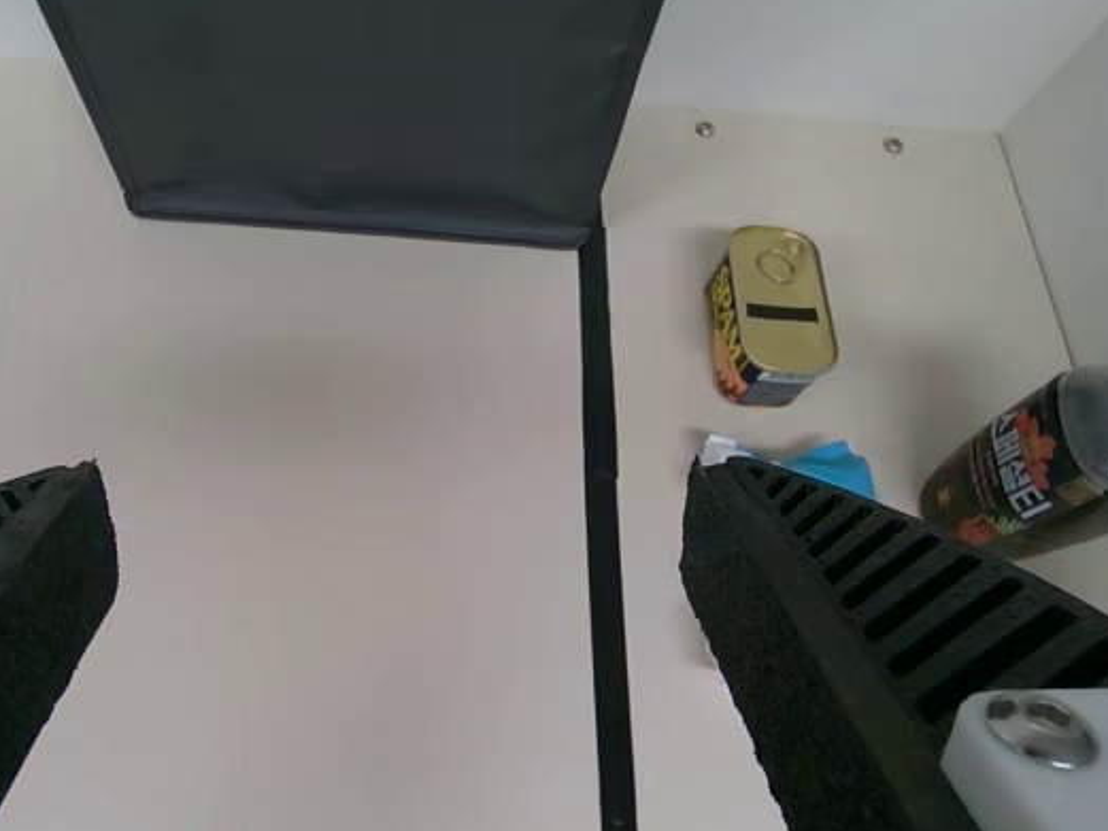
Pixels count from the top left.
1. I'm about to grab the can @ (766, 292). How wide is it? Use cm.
Around 6.4 cm across.
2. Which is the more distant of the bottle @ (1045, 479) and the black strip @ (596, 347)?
The black strip is farther.
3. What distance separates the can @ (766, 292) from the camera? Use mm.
That's 482 mm.
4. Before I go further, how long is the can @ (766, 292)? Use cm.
I'd guess 10.8 cm.
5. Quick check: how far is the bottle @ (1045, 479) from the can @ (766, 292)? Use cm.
It's about 17.0 cm.
